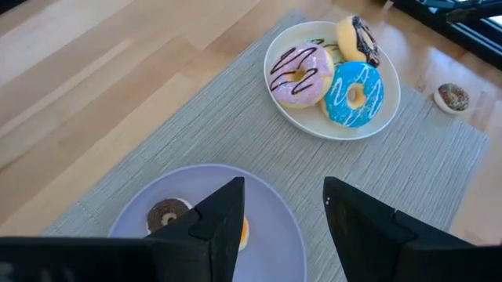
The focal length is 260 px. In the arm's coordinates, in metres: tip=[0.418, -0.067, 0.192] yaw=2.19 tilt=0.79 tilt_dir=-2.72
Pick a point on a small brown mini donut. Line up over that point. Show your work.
Small brown mini donut: at (452, 96)
Spot straight below the gripper: (230, 230)
Gap right in the picture ≈ 0.324 m
Gap up in the picture ≈ 0.191 m
Picture right, in the arm's axes = (cos(yaw), sin(yaw)) = (cos(2.19), sin(2.19)) = (-0.580, 0.814)
Picture up, in the arm's axes = (-sin(yaw), cos(yaw)) = (-0.814, -0.580)
Move = gap right * picture right + gap up * picture up = 0.324 * (-0.580, 0.814) + 0.191 * (-0.814, -0.580) = (-0.343, 0.153) m
New position = tip + move = (0.418, -0.067) + (-0.343, 0.153) = (0.075, 0.086) m
Length of the move = sqrt((-0.343)^2 + 0.153^2) = 0.376 m
Already lined up (within 0.02 m)? 0.376 >= 0.02, so no
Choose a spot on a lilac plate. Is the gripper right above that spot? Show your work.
Lilac plate: at (274, 219)
Spot straight below the gripper: (230, 230)
Gap right in the picture ≈ 0.046 m
Gap up in the picture ≈ 0.011 m
Picture right, in the arm's axes = (cos(yaw), sin(yaw)) = (cos(2.19), sin(2.19)) = (-0.580, 0.814)
Picture up, in the arm's axes = (-sin(yaw), cos(yaw)) = (-0.814, -0.580)
Move = gap right * picture right + gap up * picture up = 0.046 * (-0.580, 0.814) + 0.011 * (-0.814, -0.580) = (-0.036, 0.031) m
New position = tip + move = (0.418, -0.067) + (-0.036, 0.031) = (0.382, -0.036) m
Length of the move = sqrt((-0.036)^2 + 0.031^2) = 0.048 m
Lined up (within 0.02 m)? 0.048 >= 0.02, so no
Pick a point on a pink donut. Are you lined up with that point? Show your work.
Pink donut: at (297, 71)
Spot straight below the gripper: (230, 230)
Gap right in the picture ≈ 0.074 m
Gap up in the picture ≈ 0.190 m
Picture right, in the arm's axes = (cos(yaw), sin(yaw)) = (cos(2.19), sin(2.19)) = (-0.580, 0.814)
Picture up, in the arm's axes = (-sin(yaw), cos(yaw)) = (-0.814, -0.580)
Move = gap right * picture right + gap up * picture up = 0.074 * (-0.580, 0.814) + 0.190 * (-0.814, -0.580) = (-0.198, -0.050) m
New position = tip + move = (0.418, -0.067) + (-0.198, -0.050) = (0.220, -0.117) m
Length of the move = sqrt((-0.198)^2 + (-0.050)^2) = 0.204 m
Lined up (within 0.02 m)? 0.204 >= 0.02, so no
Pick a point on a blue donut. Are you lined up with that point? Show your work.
Blue donut: at (353, 94)
Spot straight below the gripper: (230, 230)
Gap right in the picture ≈ 0.139 m
Gap up in the picture ≈ 0.156 m
Picture right, in the arm's axes = (cos(yaw), sin(yaw)) = (cos(2.19), sin(2.19)) = (-0.580, 0.814)
Picture up, in the arm's axes = (-sin(yaw), cos(yaw)) = (-0.814, -0.580)
Move = gap right * picture right + gap up * picture up = 0.139 * (-0.580, 0.814) + 0.156 * (-0.814, -0.580) = (-0.208, 0.023) m
New position = tip + move = (0.418, -0.067) + (-0.208, 0.023) = (0.210, -0.044) m
Length of the move = sqrt((-0.208)^2 + 0.023^2) = 0.209 m
Lined up (within 0.02 m)? 0.209 >= 0.02, so no
